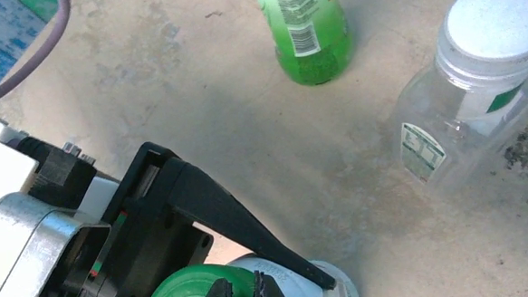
1. Would shifting the white cap @ <492, 19> to the left, in the camera's view, reduce its clearance from the green translucent bottle @ <306, 28>?
A) yes
B) no
A
2. If something moved straight from the lens to each object at the same pace, which trip, to the green translucent bottle @ <306, 28> or the white cap @ <492, 19>, would be quicker?
A) the white cap
B) the green translucent bottle
A
3. To find the white cap @ <492, 19> in a copy of this photo rotated 180 degrees, should you look on the left or right?
A) right
B) left
B
